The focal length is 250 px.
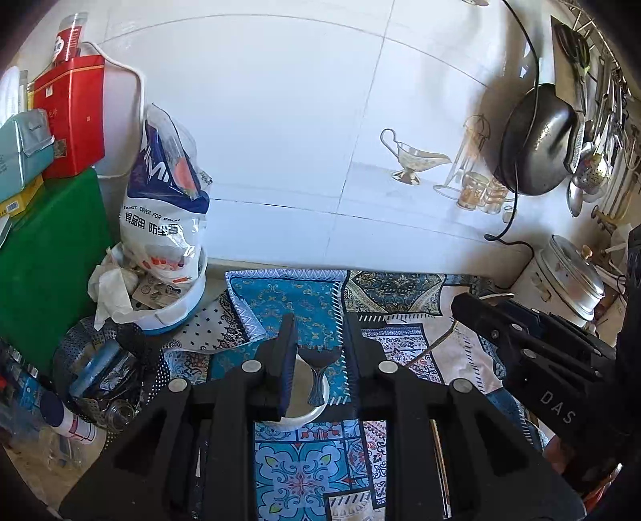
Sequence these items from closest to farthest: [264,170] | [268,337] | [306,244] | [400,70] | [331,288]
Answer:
[400,70] → [264,170] → [268,337] → [306,244] → [331,288]

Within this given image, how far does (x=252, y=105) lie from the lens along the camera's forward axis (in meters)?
0.277

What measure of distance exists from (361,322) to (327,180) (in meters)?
0.269

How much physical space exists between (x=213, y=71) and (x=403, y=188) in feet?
1.121

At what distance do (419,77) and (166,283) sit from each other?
0.468 meters

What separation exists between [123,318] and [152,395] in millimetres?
109

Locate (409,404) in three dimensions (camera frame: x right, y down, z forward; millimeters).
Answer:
(26, 44, 61)

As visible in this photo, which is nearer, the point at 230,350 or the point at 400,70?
the point at 400,70

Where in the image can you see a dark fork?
(319, 367)

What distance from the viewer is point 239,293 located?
1.436ft

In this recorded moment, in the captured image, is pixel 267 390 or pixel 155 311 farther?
pixel 155 311

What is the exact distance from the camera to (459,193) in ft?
1.269

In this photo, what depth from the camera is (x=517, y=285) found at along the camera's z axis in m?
0.494

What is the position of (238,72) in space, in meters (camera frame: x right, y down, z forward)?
(-0.109, -0.245, 0.243)

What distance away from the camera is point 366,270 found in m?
0.491

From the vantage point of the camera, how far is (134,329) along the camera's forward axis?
0.259 meters

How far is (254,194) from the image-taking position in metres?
0.368

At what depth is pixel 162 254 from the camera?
10.99 inches
